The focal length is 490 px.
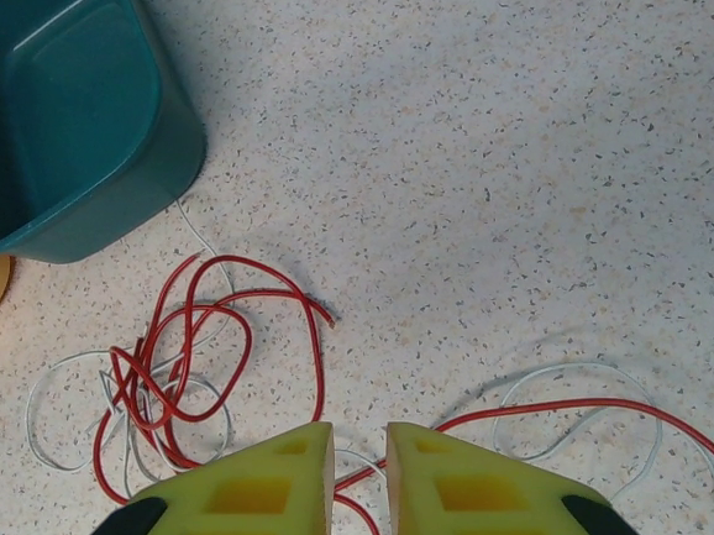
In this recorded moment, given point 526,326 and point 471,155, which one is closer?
point 526,326

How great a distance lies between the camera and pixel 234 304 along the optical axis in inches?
11.15

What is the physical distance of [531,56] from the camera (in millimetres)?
272

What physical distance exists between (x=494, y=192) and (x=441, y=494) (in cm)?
21.0

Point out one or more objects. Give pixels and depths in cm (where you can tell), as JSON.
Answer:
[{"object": "bare table", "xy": [510, 151], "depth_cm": 26.0}, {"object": "white cable", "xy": [29, 418]}]

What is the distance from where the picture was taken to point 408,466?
7.1 cm

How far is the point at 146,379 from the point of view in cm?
24.9

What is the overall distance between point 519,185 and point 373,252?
0.278 feet

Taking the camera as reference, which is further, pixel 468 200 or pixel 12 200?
pixel 12 200

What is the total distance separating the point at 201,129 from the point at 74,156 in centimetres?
10.8

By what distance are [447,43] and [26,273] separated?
322 millimetres

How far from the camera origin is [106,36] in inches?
14.59

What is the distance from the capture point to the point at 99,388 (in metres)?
0.294

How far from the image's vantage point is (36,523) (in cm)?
28.2

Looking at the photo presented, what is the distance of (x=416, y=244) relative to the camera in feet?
0.859

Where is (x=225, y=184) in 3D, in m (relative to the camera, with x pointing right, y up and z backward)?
(-0.084, 0.053, -0.307)

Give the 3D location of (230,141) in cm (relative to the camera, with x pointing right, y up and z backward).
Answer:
(-8.3, 8.2, -31.5)

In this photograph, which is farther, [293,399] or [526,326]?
[293,399]
